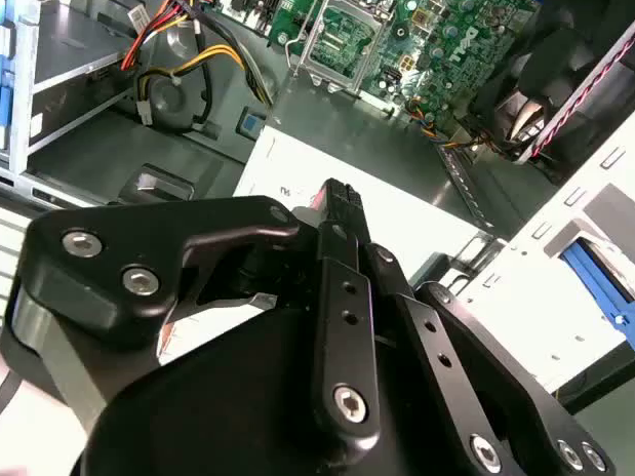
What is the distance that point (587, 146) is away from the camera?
19.0cm

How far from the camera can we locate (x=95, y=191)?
25.8 cm

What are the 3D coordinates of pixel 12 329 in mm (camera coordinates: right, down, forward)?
(-60, 18, 78)

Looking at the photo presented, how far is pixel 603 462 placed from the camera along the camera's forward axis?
8.2 cm

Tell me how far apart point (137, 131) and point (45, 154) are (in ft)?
0.264

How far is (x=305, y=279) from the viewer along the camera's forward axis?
0.369ft

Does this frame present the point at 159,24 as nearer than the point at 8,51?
No

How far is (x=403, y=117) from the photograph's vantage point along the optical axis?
1.080ft

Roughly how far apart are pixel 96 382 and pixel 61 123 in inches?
9.00

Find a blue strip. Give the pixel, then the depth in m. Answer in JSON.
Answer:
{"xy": [600, 284], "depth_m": 0.324}

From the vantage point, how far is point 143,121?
33.4cm

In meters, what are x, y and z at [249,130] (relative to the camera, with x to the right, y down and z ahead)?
(-0.058, -0.092, 0.347)

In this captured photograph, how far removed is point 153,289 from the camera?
0.072m

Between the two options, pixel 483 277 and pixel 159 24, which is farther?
pixel 159 24

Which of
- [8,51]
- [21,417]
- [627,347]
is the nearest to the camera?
[8,51]

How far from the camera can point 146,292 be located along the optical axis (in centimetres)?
7.1

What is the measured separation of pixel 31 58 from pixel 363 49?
20.5cm

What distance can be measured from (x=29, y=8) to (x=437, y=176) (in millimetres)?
229
